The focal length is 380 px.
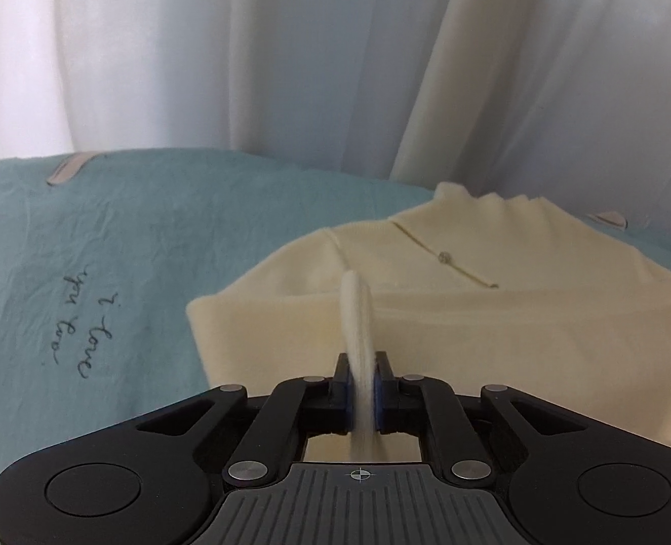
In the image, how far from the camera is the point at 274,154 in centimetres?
38.9

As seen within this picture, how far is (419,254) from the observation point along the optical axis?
0.867 feet

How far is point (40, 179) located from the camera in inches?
11.76

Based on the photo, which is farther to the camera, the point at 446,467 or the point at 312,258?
the point at 312,258

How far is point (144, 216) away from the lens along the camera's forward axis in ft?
0.883

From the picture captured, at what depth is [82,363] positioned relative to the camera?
180 millimetres

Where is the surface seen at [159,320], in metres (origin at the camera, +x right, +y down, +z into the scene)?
(-0.107, 0.029, 0.209)

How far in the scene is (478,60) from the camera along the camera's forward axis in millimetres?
286

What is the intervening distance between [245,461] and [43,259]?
0.270m

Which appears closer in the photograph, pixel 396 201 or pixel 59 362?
pixel 59 362

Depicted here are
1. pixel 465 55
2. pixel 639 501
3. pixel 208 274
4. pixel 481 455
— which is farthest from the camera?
pixel 465 55

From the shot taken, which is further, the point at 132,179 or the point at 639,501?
the point at 132,179

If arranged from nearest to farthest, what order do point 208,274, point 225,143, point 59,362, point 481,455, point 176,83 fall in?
point 481,455, point 59,362, point 208,274, point 176,83, point 225,143

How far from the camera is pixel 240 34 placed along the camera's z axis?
291mm

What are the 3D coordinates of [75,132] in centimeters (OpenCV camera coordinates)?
(-30.9, -16.2, 34.5)

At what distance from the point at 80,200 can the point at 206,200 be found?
0.409 feet

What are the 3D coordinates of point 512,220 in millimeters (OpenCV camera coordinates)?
(156, -47, 306)

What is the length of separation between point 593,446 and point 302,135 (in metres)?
0.379

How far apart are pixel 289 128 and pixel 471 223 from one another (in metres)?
0.208

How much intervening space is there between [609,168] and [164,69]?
1.910ft

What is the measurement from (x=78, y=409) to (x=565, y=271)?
0.358 meters

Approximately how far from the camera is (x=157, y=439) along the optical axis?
67 millimetres

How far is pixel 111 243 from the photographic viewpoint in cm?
24.7
